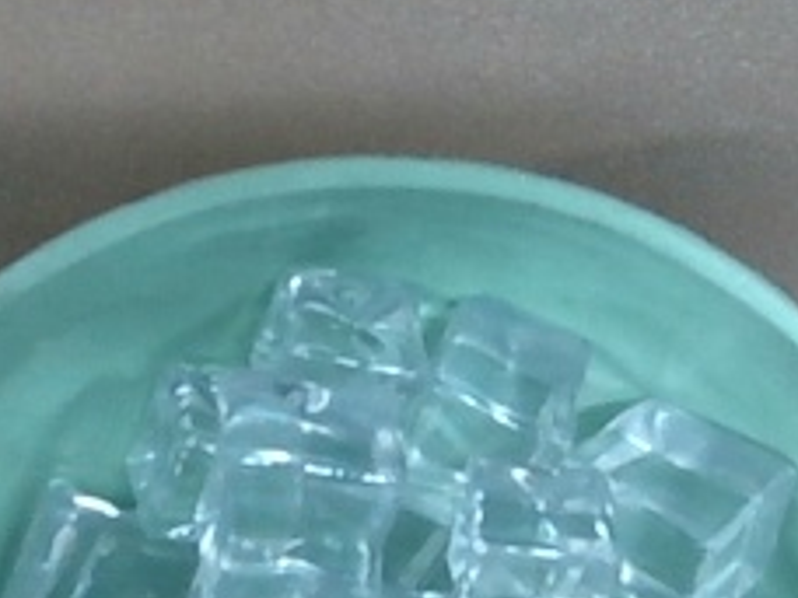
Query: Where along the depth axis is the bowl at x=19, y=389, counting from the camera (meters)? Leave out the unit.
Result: 0.16
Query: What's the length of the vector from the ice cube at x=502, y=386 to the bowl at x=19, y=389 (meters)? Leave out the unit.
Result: 0.06
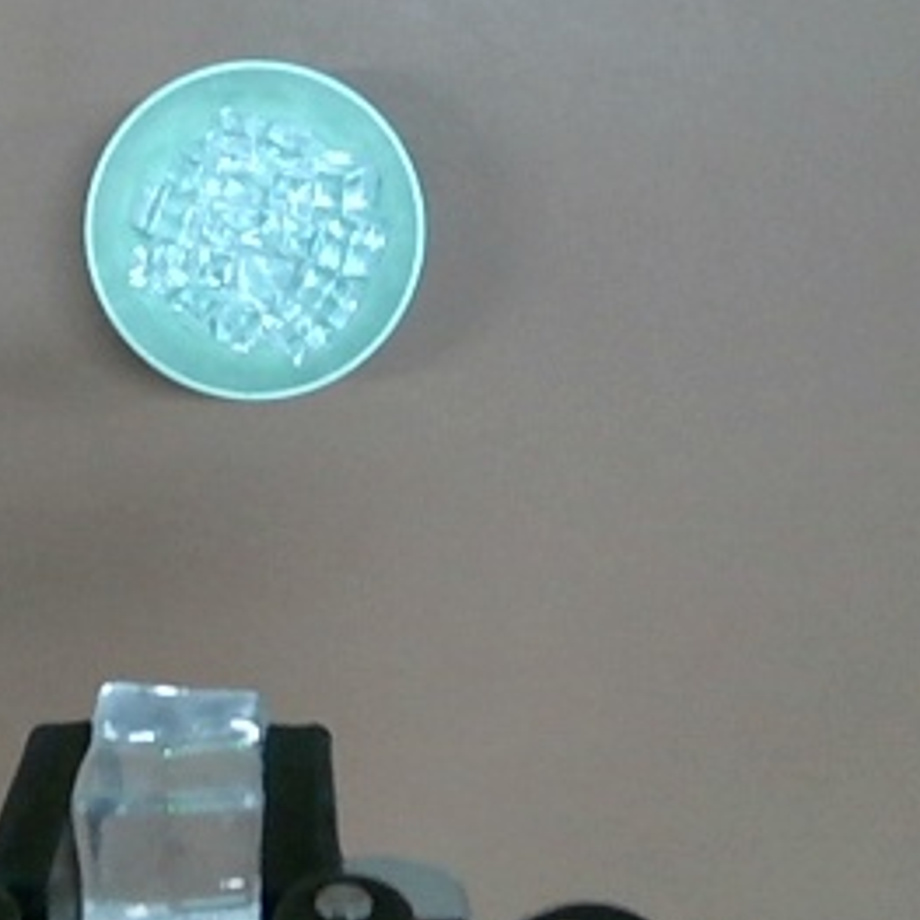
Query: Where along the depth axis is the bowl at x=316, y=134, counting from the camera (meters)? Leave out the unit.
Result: 0.56
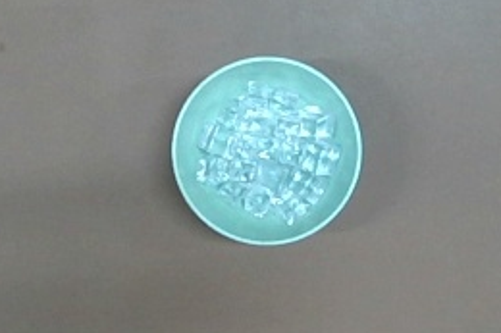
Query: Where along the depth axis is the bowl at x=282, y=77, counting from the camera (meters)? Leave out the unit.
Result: 0.55
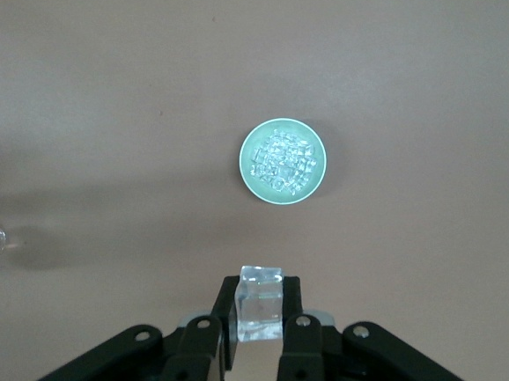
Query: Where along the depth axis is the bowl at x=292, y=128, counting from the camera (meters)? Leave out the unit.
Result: 0.54
